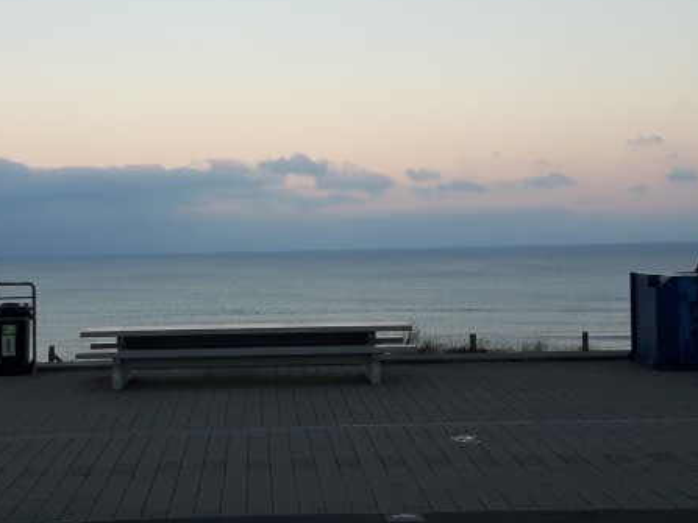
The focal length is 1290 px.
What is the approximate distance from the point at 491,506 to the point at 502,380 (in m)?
6.69

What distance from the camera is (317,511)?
789 centimetres

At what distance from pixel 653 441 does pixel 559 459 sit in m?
1.13

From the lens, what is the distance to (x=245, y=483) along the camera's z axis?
8.79 metres

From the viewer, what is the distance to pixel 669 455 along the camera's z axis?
9.69 metres

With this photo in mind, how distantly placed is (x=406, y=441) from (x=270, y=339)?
174 inches

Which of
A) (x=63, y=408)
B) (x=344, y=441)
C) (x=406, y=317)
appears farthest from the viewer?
(x=406, y=317)

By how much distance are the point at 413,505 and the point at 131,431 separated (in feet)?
12.5

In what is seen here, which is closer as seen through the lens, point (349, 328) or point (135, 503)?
point (135, 503)

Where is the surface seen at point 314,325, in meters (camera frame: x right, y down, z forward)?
(-0.39, 0.73, 14.62)

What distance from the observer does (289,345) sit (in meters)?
14.5

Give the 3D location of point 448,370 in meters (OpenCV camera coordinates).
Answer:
(1.20, 1.32, 15.65)

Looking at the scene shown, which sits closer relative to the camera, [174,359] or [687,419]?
[687,419]

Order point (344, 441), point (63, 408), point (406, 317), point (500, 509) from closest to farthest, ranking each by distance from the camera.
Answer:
point (500, 509) → point (344, 441) → point (63, 408) → point (406, 317)

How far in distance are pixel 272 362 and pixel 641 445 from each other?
5.24 meters

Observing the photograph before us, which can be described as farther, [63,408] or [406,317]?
[406,317]

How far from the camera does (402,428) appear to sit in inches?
436

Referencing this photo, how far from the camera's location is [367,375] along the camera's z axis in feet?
49.6

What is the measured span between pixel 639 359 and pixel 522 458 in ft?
22.6

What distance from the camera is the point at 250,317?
242 feet

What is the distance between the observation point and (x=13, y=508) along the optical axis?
808 centimetres

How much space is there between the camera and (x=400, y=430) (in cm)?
1098

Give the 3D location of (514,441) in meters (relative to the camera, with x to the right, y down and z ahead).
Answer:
(1.31, 1.43, 10.38)
